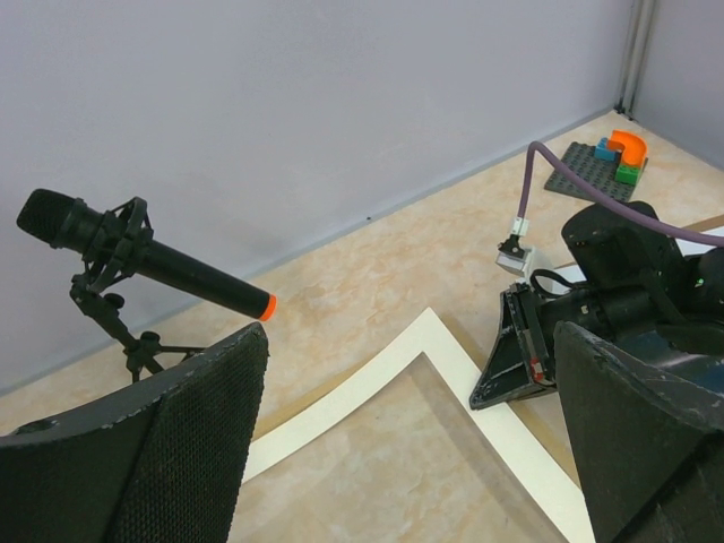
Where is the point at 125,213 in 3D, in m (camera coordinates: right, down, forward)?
(-0.224, -0.055, 0.487)

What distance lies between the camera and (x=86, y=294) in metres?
0.500

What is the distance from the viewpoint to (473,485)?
1.614 ft

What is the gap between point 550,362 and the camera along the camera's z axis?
41.7 cm

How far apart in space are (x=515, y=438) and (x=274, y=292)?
15.68 inches

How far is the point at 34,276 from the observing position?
642 millimetres

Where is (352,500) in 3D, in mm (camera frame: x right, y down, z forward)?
(-9, 239, 512)

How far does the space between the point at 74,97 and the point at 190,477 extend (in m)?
0.557

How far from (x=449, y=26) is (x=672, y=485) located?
0.694m

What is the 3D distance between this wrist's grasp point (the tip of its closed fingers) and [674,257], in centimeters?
31.0

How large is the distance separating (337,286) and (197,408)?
61.3cm

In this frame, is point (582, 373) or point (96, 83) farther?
point (96, 83)

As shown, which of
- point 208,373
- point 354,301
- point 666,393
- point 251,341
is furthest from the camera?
point 354,301

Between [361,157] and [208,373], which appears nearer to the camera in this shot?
[208,373]

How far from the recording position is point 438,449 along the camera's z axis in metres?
0.525

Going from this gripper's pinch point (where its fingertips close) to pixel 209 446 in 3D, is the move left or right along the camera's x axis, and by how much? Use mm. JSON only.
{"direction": "left", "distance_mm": 48}

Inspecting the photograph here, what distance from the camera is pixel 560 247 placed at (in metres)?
0.674

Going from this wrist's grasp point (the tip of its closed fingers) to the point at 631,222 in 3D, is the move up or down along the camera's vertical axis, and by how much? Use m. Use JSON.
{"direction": "up", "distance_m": 0.057}

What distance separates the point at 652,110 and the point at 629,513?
3.174 ft

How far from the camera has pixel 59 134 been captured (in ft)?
1.813

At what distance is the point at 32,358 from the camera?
2.338 ft

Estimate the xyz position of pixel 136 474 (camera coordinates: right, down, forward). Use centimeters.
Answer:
(-3.6, 3.3, 8.2)

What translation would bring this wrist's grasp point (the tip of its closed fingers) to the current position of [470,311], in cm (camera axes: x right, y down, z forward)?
(12.9, 3.4, 48.8)

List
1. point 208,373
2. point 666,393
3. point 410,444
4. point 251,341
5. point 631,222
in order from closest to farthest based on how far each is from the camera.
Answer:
point 666,393
point 208,373
point 251,341
point 631,222
point 410,444

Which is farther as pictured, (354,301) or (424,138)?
(424,138)

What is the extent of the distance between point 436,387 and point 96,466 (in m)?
0.531

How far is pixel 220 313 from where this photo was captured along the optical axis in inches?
28.55
